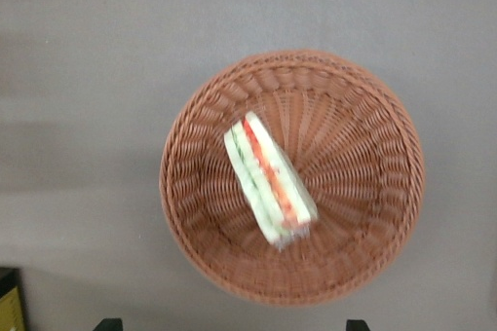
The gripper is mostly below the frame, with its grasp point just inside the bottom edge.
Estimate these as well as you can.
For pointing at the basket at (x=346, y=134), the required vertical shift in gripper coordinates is up.
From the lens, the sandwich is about 14.1 in away.
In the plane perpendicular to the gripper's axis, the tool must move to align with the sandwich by 1.2 in right and 0.6 in up.
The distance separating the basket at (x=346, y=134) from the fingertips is 12.8 in.
